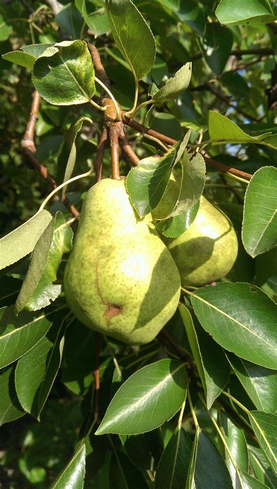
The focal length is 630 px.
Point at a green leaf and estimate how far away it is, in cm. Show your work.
Location: (206, 357)
Edges: (183, 304), (219, 394)
Apparent span = √((219 - 183)² + (394 - 304)²) = 97 px
Actual span ≈ 5.7 cm
Depth = focal length · actual span / apparent span = 630 · 5.7 / 97 = 37.0 cm
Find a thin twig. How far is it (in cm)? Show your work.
Location: (175, 142)
Edges: (122, 119), (249, 178)
Apparent span = √((249 - 122)² + (178 - 119)²) = 140 px
Actual span ≈ 8.6 cm
Depth = focal length · actual span / apparent span = 630 · 8.6 / 140 = 38.7 cm
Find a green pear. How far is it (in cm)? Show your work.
Location: (119, 268)
Edges: (99, 182), (138, 343)
Apparent span = √((138 - 99)² + (343 - 182)²) = 166 px
Actual span ≈ 9.3 cm
Depth = focal length · actual span / apparent span = 630 · 9.3 / 166 = 35.3 cm
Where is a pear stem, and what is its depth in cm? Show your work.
Location: (100, 154)
Edges: (96, 181), (104, 126)
Apparent span = √((104 - 96)² + (181 - 126)²) = 56 px
Actual span ≈ 3.4 cm
Depth = focal length · actual span / apparent span = 630 · 3.4 / 56 = 38.2 cm
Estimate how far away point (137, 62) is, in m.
0.385
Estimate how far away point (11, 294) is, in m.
0.415
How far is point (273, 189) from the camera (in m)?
0.351
